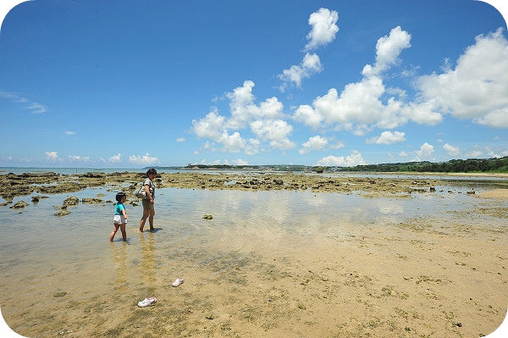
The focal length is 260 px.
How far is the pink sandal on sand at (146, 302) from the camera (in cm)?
532.8
